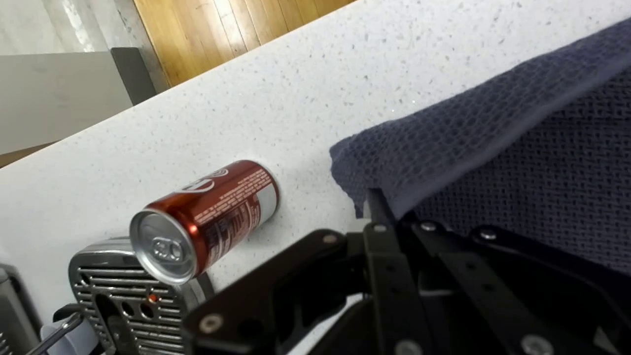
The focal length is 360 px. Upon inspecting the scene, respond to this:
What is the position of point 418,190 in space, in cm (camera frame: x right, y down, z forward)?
(4.6, 0.8, 16.6)

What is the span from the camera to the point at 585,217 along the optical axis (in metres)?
0.213

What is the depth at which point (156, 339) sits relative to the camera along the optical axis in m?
0.381

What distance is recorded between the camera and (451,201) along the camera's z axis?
243mm

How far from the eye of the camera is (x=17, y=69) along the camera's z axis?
3.574 feet

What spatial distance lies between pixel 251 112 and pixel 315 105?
0.192 ft

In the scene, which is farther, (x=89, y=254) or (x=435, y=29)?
(x=89, y=254)

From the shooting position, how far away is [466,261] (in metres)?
0.099

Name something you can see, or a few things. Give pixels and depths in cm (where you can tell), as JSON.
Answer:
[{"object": "cloth", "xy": [434, 143]}, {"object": "can", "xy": [212, 217], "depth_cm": 23.2}]

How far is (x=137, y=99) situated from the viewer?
1.412 meters

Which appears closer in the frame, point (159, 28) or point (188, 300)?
point (188, 300)

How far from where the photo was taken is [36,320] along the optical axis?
60.1cm

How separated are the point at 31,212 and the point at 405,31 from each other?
540 mm

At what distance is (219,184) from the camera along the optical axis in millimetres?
256

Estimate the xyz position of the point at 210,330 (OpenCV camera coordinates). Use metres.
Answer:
(-0.025, 0.036, 0.082)

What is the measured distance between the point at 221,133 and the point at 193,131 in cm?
3.1

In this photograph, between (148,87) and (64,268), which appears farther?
(148,87)

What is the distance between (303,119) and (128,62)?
1411 mm
